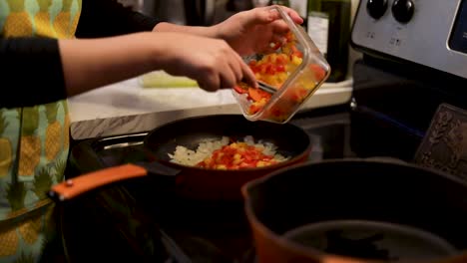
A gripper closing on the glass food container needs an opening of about 0.12 m.
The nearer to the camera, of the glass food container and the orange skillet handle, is the orange skillet handle.
